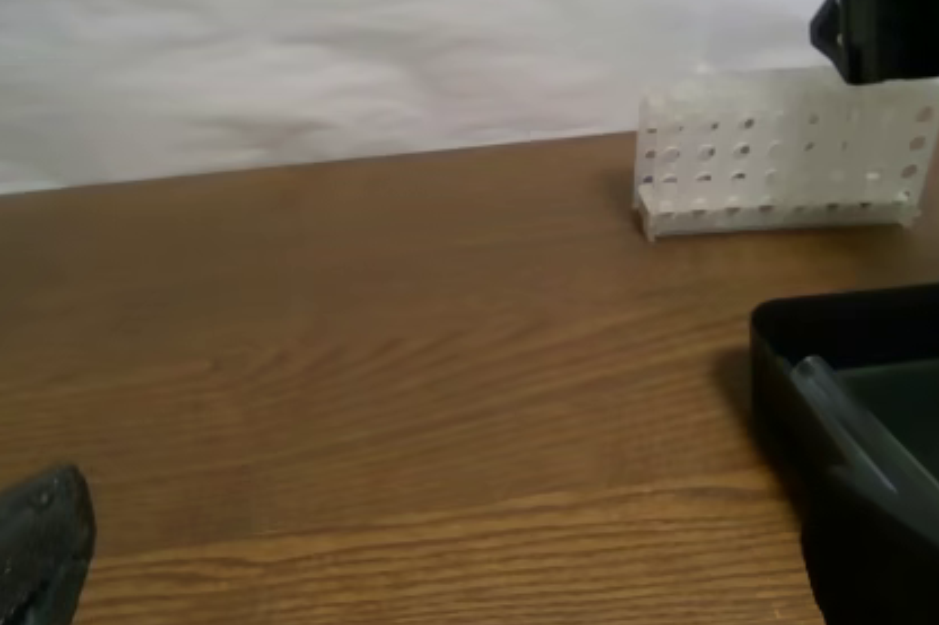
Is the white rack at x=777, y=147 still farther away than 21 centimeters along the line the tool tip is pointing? yes
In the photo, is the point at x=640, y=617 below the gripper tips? yes
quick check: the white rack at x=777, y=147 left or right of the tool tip right
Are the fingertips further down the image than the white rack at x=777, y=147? yes
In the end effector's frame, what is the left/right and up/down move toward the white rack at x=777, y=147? right by 18.8 centimeters, down by 8.0 centimeters
